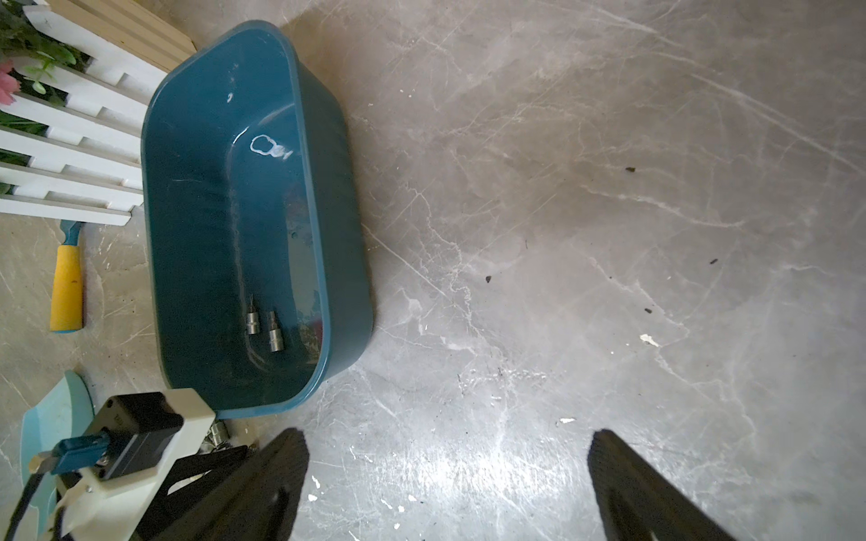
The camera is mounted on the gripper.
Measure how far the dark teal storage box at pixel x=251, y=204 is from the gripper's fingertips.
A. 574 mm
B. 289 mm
B.
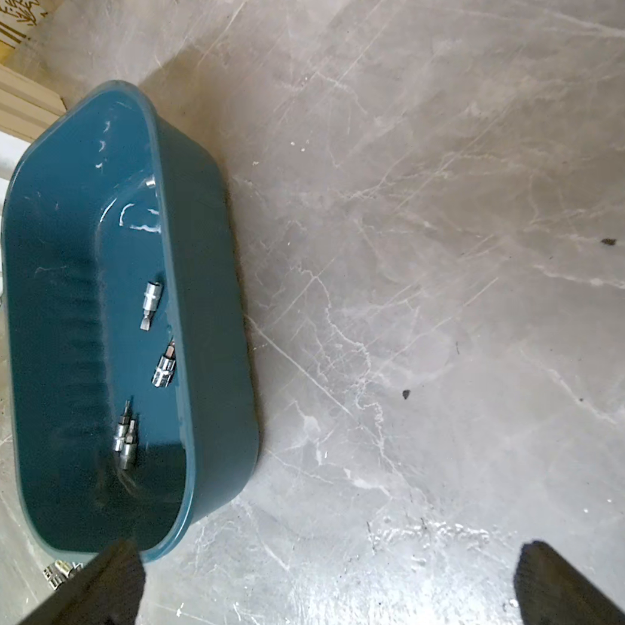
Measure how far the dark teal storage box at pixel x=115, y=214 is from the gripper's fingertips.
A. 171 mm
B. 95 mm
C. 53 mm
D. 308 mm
D.
